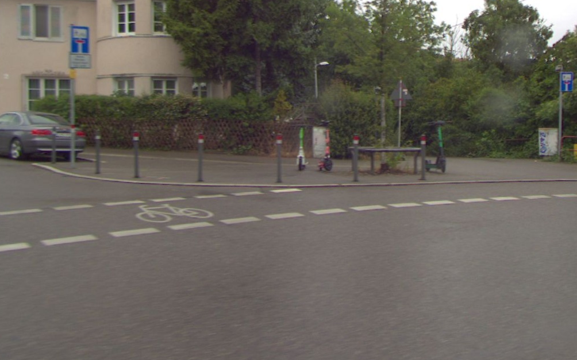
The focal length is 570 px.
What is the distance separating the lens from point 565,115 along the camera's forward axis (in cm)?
2073

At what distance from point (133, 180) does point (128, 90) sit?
13563 mm

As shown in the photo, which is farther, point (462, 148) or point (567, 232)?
point (462, 148)

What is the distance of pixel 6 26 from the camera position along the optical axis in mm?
24681

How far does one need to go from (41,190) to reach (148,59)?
49.8 ft

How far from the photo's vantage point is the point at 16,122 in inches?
643

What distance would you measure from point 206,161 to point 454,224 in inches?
375

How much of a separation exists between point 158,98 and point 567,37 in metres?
16.0

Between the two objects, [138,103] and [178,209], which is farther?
[138,103]

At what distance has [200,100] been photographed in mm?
20487

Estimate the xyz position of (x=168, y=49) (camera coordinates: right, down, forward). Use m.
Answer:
(-5.03, -5.26, 23.63)

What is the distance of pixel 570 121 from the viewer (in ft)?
67.8

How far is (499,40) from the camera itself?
33.0 m

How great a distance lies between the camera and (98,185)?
33.2 feet

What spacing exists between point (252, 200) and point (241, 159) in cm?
854

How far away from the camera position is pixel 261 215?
7650mm

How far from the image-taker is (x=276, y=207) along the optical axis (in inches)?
319

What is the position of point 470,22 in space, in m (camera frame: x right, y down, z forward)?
(11.56, -9.61, 34.49)

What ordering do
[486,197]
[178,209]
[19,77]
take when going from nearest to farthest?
[178,209], [486,197], [19,77]

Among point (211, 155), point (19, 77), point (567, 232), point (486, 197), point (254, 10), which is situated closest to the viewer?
point (567, 232)

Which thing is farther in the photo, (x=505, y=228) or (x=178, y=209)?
(x=178, y=209)

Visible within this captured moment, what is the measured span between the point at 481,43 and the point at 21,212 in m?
30.9

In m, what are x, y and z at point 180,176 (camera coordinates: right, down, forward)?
(-2.08, -0.08, 11.24)
